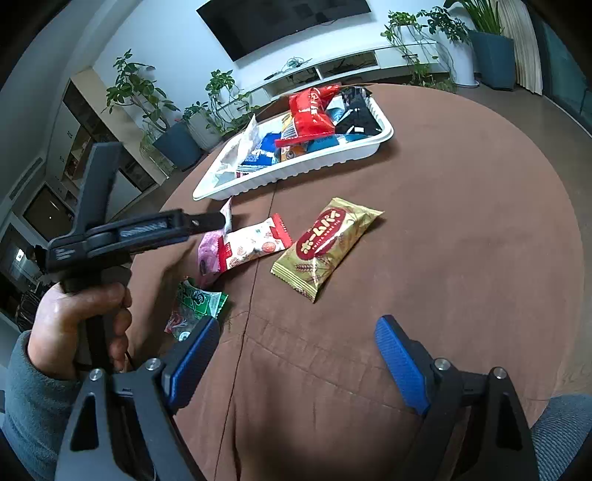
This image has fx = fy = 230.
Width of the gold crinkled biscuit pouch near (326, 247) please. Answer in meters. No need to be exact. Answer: 0.04m
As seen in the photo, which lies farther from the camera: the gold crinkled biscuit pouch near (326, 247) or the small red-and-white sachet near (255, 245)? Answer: The small red-and-white sachet
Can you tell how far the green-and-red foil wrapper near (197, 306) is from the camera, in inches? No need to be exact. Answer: 8in
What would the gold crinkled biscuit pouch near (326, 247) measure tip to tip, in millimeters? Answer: 87mm
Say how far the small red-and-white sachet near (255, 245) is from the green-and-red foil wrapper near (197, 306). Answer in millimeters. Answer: 80mm
